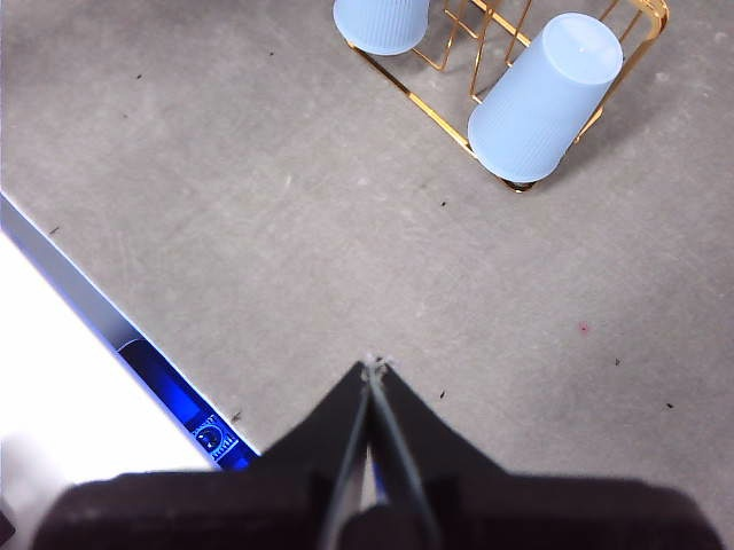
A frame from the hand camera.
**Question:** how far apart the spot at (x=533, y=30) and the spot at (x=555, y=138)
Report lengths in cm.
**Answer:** 19.6cm

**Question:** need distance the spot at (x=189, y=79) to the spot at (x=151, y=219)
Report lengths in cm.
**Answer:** 13.6cm

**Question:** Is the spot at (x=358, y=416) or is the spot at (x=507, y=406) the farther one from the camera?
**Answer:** the spot at (x=507, y=406)

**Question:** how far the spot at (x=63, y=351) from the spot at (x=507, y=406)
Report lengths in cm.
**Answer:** 35.3cm

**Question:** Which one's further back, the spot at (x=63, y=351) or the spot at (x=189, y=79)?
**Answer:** the spot at (x=189, y=79)

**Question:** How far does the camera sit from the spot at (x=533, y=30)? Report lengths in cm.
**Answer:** 50.7cm

